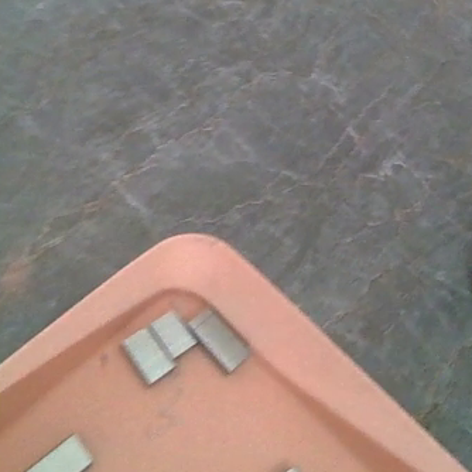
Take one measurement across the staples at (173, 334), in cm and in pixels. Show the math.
Real span: about 1.7 cm
Edge pixels: (161, 317), (185, 351)
Span in the image = sqrt((185 - 161)^2 + (351 - 317)^2) = 42 px
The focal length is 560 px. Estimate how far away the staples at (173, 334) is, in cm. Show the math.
Distance from the camera = focal length * real span / span in the image = 560 * 1.7 / 42 = 22.7 cm
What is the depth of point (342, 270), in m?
0.275
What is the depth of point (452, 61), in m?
0.395
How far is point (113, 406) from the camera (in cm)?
21.1
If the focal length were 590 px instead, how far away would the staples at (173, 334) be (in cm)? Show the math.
Distance from the camera = focal length * real span / span in the image = 590 * 1.7 / 42 = 23.9 cm
